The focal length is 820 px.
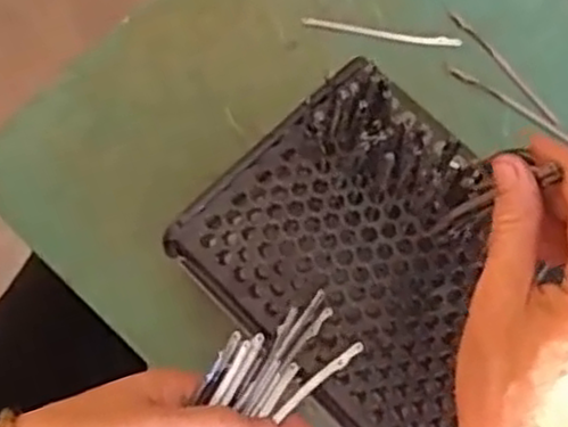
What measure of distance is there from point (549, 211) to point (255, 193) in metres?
0.153

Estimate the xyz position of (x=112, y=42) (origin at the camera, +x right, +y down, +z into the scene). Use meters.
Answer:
(-0.114, -0.113, 0.545)

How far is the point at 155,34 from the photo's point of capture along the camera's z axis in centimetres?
54.6

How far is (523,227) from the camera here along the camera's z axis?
321 millimetres

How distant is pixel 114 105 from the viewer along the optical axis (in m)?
0.526

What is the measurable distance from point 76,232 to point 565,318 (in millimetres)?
309

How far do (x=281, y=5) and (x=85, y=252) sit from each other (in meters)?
0.208

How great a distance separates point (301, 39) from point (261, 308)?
217 mm

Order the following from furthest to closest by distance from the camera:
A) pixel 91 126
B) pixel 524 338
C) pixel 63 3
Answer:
1. pixel 63 3
2. pixel 91 126
3. pixel 524 338

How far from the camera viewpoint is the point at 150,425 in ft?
1.133

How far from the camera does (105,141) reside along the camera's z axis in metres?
0.518

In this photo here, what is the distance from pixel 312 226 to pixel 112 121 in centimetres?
17.6

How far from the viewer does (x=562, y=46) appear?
53.9 centimetres

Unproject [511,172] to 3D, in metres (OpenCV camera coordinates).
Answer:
(0.091, -0.016, 0.327)

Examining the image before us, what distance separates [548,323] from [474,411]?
0.152ft

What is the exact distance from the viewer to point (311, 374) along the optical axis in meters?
0.390

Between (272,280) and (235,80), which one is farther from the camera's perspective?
(235,80)

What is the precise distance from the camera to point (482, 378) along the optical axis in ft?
1.022

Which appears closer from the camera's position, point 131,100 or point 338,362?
point 338,362

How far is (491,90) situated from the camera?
1.741 feet

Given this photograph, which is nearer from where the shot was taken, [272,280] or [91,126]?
[272,280]

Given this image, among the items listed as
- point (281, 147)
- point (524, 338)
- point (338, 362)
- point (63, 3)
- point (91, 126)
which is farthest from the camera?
point (63, 3)

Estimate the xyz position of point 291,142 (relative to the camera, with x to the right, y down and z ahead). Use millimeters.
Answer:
(4, -37, 429)
